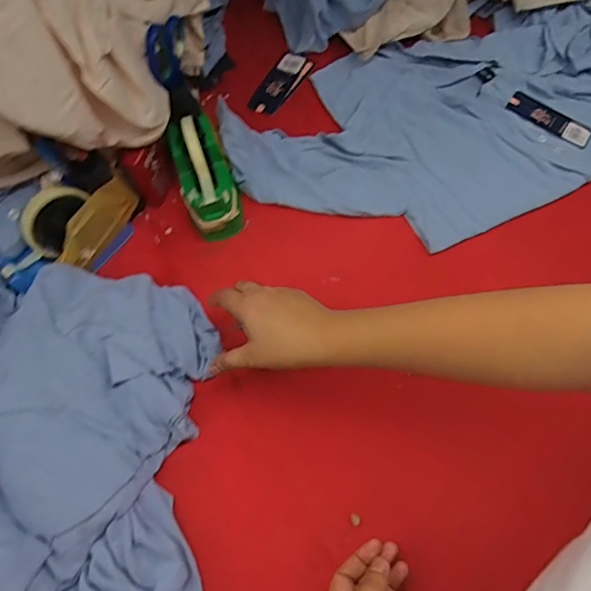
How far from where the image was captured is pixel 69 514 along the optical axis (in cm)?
49.2

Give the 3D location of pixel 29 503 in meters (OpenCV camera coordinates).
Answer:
(-0.260, 0.204, 0.486)

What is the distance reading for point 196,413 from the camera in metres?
0.575

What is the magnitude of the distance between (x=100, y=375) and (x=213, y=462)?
0.159 meters

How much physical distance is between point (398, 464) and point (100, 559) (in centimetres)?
33.0

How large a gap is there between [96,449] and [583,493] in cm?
50.7

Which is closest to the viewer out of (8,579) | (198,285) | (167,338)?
(8,579)

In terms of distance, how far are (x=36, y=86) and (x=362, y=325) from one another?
36.4 centimetres

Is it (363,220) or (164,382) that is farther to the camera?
(363,220)

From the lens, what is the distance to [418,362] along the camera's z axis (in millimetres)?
406

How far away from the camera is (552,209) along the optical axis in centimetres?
64.8

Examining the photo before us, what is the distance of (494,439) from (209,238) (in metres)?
0.426

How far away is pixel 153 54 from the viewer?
1.812 feet

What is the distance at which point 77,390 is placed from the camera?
0.525 m

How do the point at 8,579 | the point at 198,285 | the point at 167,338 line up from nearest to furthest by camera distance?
the point at 8,579
the point at 167,338
the point at 198,285

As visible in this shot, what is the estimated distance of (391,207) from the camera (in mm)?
658

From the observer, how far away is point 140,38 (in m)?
0.526

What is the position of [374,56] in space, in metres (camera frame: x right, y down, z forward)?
(0.119, -0.359, 0.745)

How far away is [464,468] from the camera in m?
0.563

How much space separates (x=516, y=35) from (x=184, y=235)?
1.859ft

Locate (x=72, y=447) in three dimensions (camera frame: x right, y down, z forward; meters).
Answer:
(-0.226, 0.154, 0.502)

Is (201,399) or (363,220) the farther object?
(363,220)

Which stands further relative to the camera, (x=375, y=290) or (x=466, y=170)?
(x=466, y=170)
